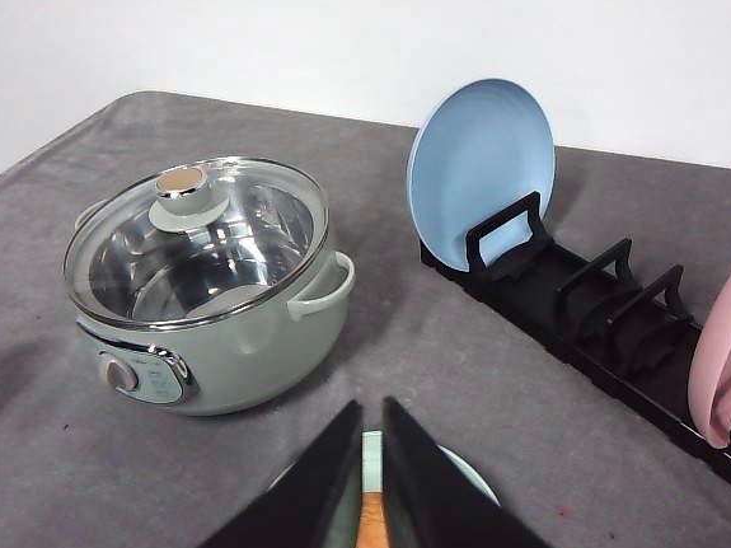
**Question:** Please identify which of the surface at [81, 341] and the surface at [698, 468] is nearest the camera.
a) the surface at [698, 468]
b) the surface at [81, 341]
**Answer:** a) the surface at [698, 468]

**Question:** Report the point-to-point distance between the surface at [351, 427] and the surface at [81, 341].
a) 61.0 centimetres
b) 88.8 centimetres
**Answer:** a) 61.0 centimetres

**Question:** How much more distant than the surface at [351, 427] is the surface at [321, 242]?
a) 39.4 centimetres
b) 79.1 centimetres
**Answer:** a) 39.4 centimetres

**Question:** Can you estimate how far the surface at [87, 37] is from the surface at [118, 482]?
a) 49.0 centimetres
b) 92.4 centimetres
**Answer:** b) 92.4 centimetres

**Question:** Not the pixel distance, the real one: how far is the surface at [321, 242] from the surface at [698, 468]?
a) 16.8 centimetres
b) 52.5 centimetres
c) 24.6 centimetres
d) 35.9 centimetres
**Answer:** d) 35.9 centimetres

